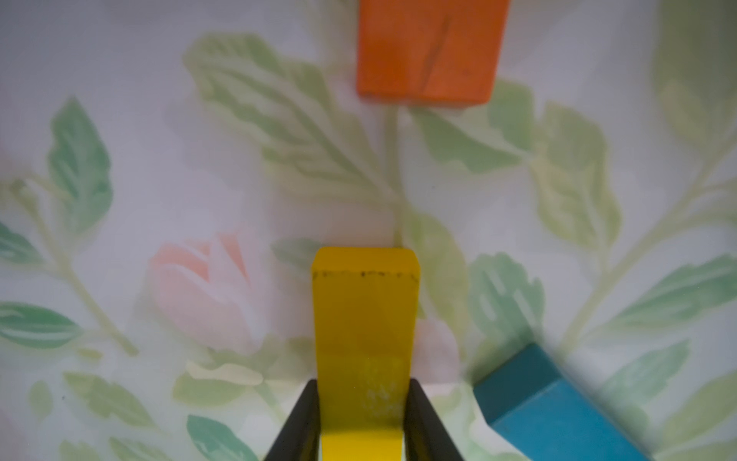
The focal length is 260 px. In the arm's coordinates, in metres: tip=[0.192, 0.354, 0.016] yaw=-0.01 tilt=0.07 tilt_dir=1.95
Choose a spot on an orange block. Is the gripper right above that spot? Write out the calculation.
Orange block: at (428, 51)
Spot straight below the gripper: (364, 383)
Error right in the picture ≈ 0.012 m
Error up in the picture ≈ 0.095 m
Picture right, in the arm's axes = (cos(yaw), sin(yaw)) = (cos(-0.01), sin(-0.01)) = (1.000, -0.010)
Picture up, in the arm's axes = (-sin(yaw), cos(yaw)) = (0.010, 1.000)
Move = error right × picture right + error up × picture up = 0.012 × (1.000, -0.010) + 0.095 × (0.010, 1.000) = (0.013, 0.095) m
Target = tip + move = (0.192, 0.354) + (0.013, 0.095) = (0.205, 0.449) m
Distance to move = √(0.013² + 0.095²) = 0.096 m
Lined up (within 0.02 m)? 0.096 ≥ 0.02, so no
